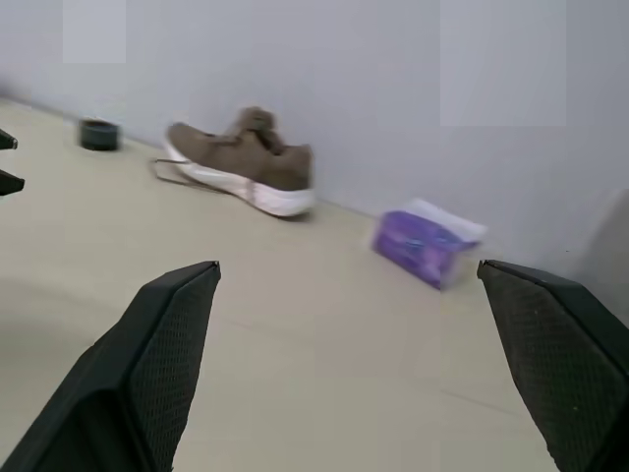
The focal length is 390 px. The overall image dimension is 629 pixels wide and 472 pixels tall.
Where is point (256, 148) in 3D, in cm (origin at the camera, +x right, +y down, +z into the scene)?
(-7.9, -12.9, 57.8)

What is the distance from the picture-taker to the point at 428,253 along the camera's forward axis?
539 millimetres

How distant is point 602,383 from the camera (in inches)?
2.40

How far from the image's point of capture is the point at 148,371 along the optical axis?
0.064 m

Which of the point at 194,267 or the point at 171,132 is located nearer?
the point at 194,267

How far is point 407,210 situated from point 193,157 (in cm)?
34.2

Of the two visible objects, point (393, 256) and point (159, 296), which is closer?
point (159, 296)

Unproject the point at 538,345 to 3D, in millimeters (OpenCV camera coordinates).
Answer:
(46, 22, 78)

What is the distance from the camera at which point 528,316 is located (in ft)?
0.268

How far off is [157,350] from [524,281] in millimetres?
75

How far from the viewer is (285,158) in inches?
22.96

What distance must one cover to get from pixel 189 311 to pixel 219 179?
0.539 m

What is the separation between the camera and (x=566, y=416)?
0.069 meters

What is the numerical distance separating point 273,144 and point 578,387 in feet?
1.896

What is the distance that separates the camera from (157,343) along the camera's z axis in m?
0.067

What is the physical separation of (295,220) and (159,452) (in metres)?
0.556

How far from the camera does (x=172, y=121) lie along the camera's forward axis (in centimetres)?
69.5

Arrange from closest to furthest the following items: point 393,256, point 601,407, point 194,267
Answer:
point 601,407 < point 194,267 < point 393,256

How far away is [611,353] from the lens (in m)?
0.061

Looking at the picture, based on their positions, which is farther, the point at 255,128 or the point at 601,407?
the point at 255,128

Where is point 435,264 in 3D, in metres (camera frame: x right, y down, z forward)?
(0.175, 0.039, 0.536)

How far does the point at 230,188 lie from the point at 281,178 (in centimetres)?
8.1

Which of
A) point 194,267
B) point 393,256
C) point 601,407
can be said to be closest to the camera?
point 601,407
